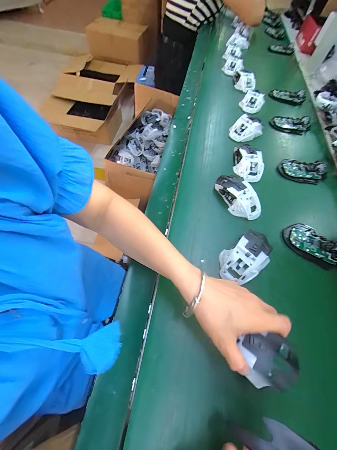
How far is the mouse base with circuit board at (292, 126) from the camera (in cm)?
54.6
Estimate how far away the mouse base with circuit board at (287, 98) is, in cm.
62.7
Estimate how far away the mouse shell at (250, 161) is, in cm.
45.0
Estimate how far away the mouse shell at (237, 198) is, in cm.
39.6
